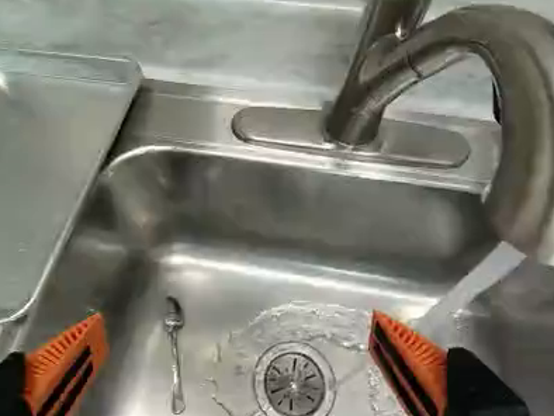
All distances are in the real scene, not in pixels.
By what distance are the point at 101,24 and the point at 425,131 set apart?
39.8cm

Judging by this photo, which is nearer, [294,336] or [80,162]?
[80,162]

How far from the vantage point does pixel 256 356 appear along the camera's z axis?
46.8 centimetres

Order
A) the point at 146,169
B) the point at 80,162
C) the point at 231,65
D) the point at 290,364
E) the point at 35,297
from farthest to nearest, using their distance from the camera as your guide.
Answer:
the point at 290,364
the point at 231,65
the point at 146,169
the point at 80,162
the point at 35,297

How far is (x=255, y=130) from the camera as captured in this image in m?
0.397

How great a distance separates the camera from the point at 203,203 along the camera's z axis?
439mm

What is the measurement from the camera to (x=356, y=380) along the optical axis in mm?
466

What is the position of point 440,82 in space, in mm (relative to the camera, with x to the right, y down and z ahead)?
(185, -142, 426)

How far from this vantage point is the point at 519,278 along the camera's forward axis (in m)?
0.436

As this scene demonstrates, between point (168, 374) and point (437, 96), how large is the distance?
0.501 meters

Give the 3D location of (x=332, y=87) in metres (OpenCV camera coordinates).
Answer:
(0.065, -0.146, 0.443)

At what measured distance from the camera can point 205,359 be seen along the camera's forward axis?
457 mm

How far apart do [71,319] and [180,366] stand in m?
0.194

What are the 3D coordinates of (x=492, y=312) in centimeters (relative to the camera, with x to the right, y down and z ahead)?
(29.1, 14.5, 47.8)

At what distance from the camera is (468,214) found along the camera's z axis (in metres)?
0.408

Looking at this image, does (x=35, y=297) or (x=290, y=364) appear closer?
(x=35, y=297)

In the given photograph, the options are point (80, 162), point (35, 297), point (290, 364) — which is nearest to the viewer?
point (35, 297)

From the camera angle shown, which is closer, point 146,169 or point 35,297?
point 35,297

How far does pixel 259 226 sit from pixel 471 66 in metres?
0.301

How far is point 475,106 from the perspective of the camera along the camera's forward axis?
44.1cm

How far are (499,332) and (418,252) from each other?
0.152 meters

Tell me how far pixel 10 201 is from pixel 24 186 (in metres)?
0.022

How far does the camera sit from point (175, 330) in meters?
0.468
